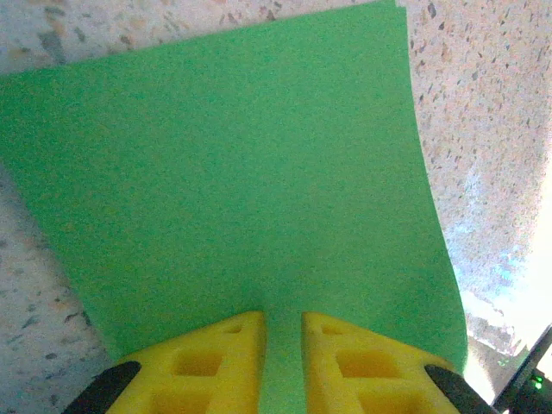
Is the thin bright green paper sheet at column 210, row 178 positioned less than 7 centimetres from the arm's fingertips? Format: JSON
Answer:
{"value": true}
